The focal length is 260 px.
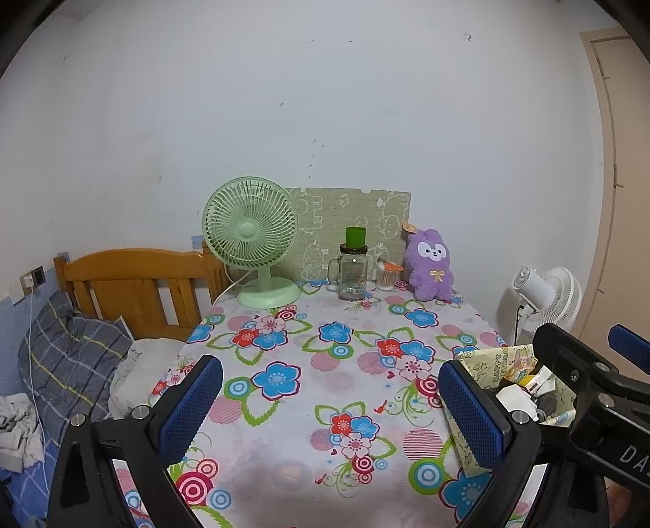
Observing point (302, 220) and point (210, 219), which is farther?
point (302, 220)

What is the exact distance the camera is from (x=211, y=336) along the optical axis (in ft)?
1.674

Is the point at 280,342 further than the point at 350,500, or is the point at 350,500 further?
the point at 280,342

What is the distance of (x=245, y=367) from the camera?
425 mm

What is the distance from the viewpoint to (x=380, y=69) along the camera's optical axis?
0.607m

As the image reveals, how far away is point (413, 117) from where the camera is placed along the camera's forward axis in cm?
65.7

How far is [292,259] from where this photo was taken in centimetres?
79.8

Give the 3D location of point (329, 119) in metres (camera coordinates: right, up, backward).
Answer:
(0.011, 0.416, -0.664)

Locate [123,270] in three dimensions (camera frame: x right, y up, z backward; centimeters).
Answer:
(-74.6, -0.7, -75.1)

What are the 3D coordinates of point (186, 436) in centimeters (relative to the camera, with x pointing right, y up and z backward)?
(-5.0, -6.0, -6.8)

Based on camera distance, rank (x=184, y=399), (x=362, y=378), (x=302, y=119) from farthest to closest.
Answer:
(x=302, y=119)
(x=362, y=378)
(x=184, y=399)

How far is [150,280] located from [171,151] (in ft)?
1.457

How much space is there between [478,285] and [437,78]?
0.732 metres

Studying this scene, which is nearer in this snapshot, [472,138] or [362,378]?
[362,378]

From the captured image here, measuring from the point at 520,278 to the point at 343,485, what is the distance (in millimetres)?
832

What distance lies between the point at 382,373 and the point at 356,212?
48.2cm

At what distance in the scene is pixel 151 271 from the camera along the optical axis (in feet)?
2.481

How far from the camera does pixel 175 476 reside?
0.200 m

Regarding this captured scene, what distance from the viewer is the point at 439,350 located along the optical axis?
0.465 metres

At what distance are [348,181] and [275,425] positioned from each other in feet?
2.093

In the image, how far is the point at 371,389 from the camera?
0.378 m

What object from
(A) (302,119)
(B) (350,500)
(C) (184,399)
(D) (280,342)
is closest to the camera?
(C) (184,399)

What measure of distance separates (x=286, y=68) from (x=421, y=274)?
2.357 feet
